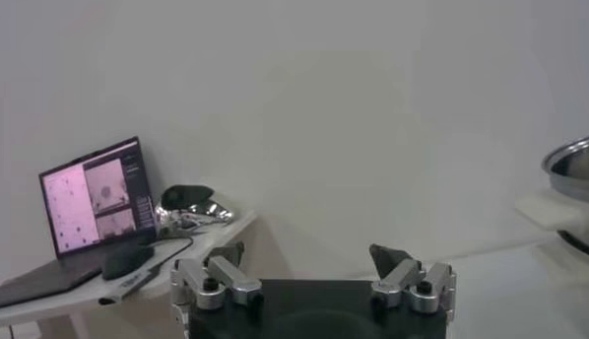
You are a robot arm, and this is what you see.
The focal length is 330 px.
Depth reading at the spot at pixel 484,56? 60.4 cm.
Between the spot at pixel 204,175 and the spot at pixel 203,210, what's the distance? 11.1 cm.
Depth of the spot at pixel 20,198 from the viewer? 101.3 cm.
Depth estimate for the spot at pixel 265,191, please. 77.4 cm.
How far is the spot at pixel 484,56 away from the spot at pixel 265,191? 53.0 cm.
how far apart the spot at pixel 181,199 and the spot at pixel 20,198 66.5 cm.
